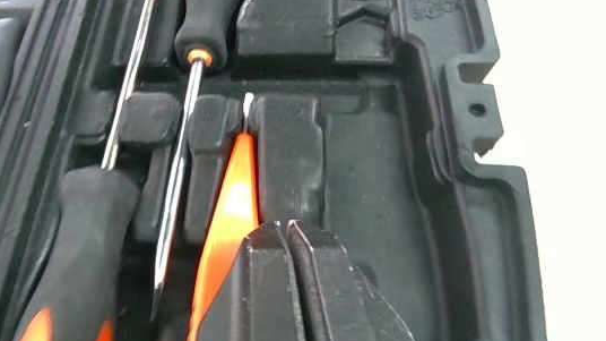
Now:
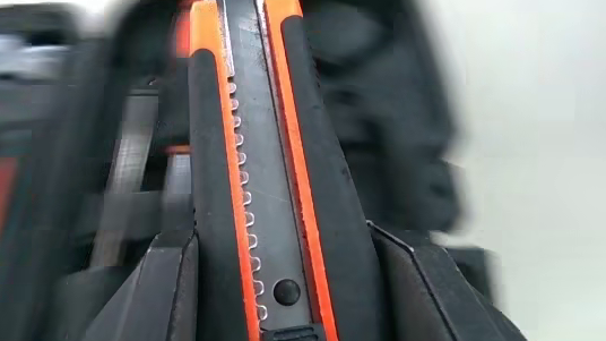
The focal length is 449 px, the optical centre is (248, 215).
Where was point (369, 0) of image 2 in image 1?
out of view
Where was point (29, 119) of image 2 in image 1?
[21, 11]
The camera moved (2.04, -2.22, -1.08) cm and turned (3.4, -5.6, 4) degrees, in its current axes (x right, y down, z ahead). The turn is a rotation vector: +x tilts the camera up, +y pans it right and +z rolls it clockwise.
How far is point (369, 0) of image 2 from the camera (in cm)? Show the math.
Same point in image 1: out of view, so can't triangulate
Depth ≈ 19.9 cm
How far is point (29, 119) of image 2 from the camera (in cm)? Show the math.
Same point in image 1: (21, 11)
Lens distortion: small
Corrected for the turn = (21, 11) rotated by (-3.4, 5.6, -4) degrees = (66, 64)
Disparity in y = 64 - 119 = -55 px
Pixels from centre = 64 - 215 = -151 px
Depth = (focal length · move down - pixels from centre · move ahead) / disparity = (449 · (-2.22) - (-151) · (-1.08)) / (-55) = (-996.78 - 163.08) / (-55) = -1159.86 / (-55) = 21.1 cm
